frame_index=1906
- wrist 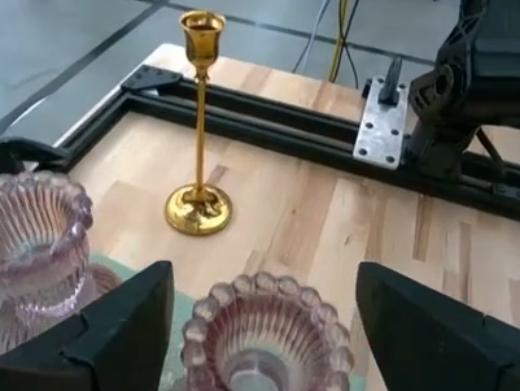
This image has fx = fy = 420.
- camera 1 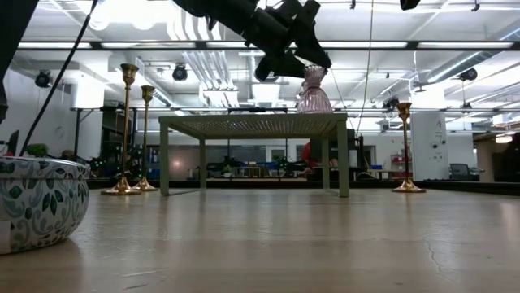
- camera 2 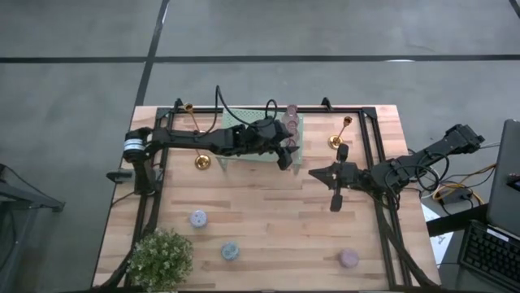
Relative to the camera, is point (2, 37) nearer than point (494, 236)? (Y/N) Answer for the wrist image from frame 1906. N
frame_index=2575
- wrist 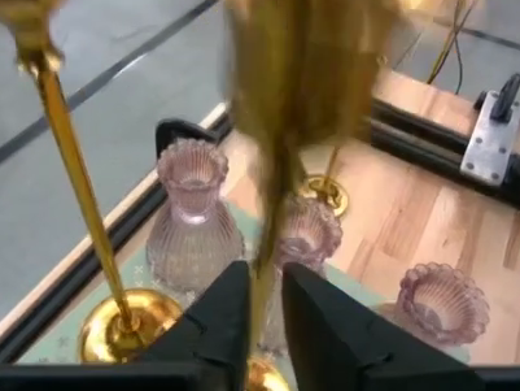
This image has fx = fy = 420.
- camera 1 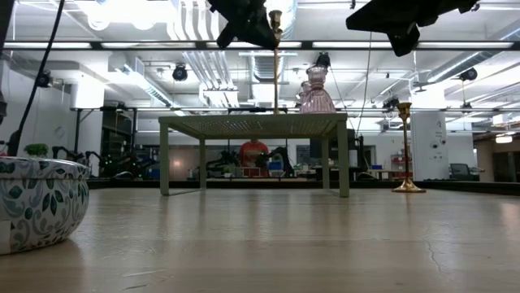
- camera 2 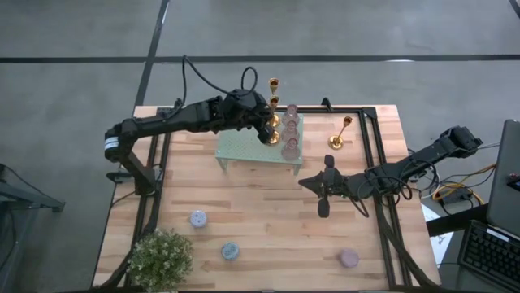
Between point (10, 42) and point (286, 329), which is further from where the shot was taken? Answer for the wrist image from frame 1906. Point (10, 42)
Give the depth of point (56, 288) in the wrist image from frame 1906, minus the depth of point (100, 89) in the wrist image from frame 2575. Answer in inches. -68.9 inches
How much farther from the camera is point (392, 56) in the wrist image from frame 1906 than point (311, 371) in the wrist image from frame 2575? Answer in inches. 98.3 inches
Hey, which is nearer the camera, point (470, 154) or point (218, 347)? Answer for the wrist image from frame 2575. Point (218, 347)
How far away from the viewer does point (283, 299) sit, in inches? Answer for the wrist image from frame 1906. 3.9 inches
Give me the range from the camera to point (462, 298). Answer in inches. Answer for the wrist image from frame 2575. 7.5 inches
